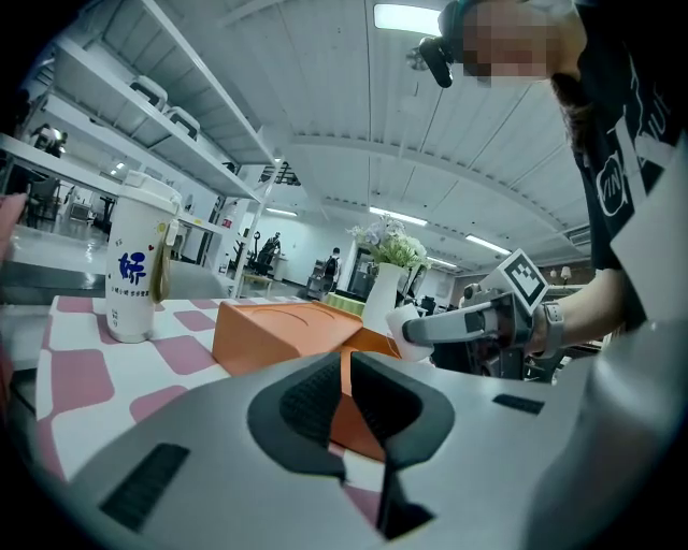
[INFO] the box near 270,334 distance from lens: 0.14 meters.
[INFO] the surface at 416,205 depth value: 3.26 meters.
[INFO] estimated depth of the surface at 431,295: 4.85 meters.
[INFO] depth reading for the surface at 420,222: 3.07 meters.
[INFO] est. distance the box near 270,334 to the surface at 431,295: 5.57 meters.
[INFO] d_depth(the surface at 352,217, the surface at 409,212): 0.76 meters.
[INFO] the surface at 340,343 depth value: 0.21 meters.
